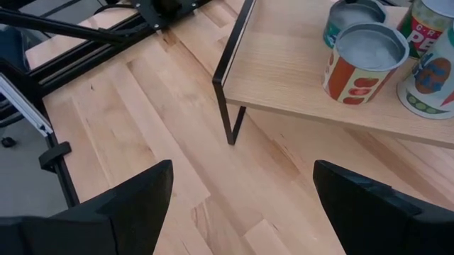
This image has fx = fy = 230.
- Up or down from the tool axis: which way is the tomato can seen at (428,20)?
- You'd move up.
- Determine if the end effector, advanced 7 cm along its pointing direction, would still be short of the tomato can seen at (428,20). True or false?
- true
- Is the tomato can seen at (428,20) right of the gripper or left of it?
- Going by the photo, right.
